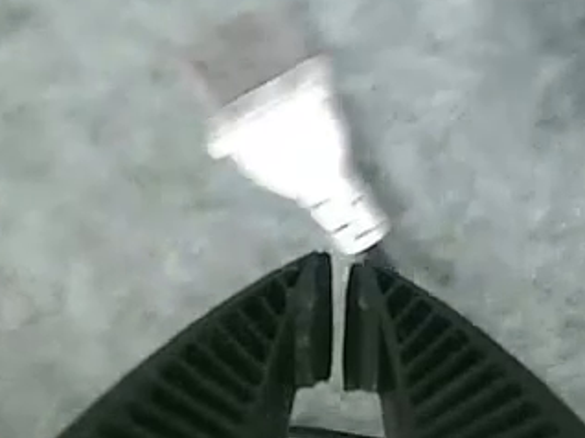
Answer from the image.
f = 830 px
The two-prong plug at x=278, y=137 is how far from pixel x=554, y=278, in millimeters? roughly 67 mm
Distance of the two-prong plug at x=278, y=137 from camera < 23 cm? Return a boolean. true
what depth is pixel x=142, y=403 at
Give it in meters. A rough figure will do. roughly 0.10 m
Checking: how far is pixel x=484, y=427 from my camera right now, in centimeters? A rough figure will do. roughly 9 cm
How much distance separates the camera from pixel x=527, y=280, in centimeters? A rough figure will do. roughly 17 cm
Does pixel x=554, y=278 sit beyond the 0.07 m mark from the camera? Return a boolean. true
